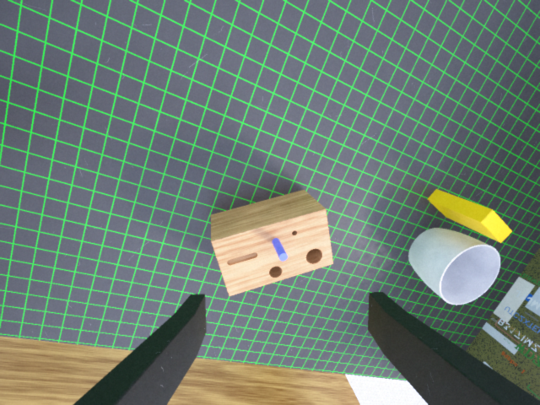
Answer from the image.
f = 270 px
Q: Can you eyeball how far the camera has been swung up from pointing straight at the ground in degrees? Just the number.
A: 23
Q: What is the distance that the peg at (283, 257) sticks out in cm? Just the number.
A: 3
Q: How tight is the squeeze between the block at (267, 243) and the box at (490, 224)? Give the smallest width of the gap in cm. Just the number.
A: 19
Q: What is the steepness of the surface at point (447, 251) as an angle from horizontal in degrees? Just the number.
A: 89
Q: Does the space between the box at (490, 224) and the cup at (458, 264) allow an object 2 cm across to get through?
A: No
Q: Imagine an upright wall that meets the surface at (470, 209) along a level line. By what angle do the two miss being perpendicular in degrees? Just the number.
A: 90
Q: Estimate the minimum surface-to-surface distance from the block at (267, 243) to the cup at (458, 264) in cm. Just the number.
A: 17
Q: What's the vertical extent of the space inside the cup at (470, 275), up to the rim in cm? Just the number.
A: 7
